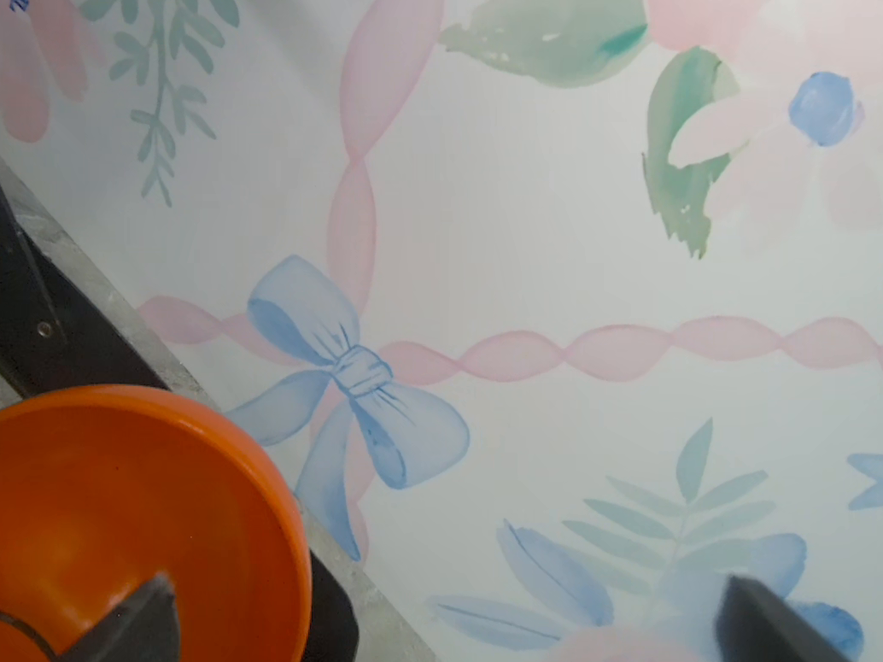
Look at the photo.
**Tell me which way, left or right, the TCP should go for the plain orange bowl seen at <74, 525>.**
left

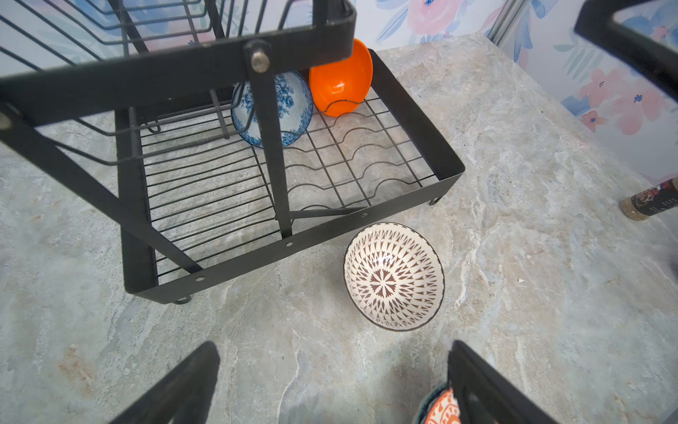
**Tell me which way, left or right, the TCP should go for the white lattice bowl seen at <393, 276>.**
right

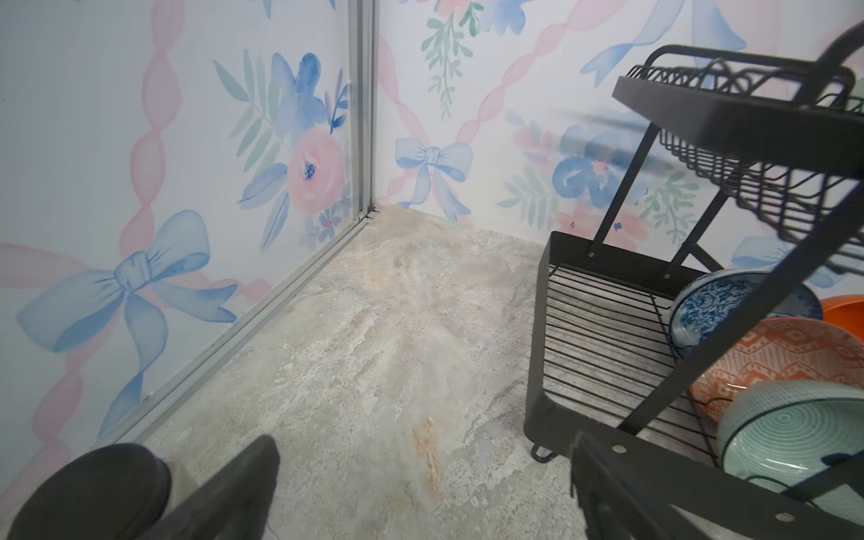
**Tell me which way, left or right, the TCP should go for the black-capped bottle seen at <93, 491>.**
left

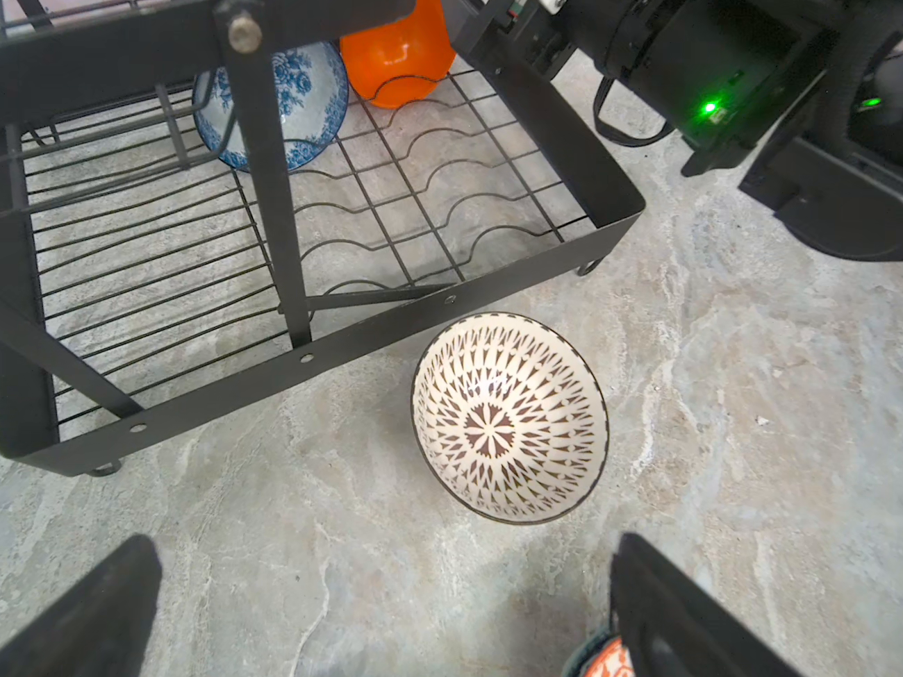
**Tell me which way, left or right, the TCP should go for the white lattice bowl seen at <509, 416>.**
right

